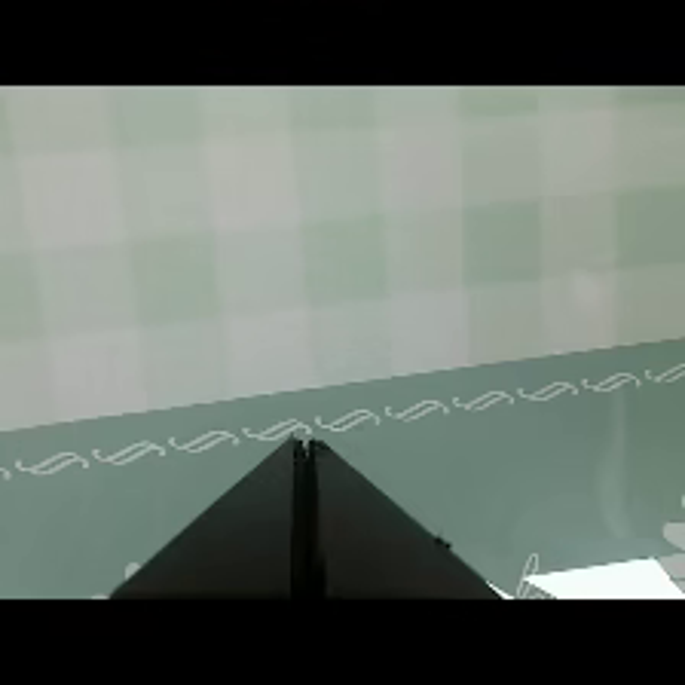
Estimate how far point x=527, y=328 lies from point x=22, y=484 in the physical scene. 0.251 m
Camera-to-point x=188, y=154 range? 0.321 m
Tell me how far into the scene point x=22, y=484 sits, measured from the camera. 0.336 m
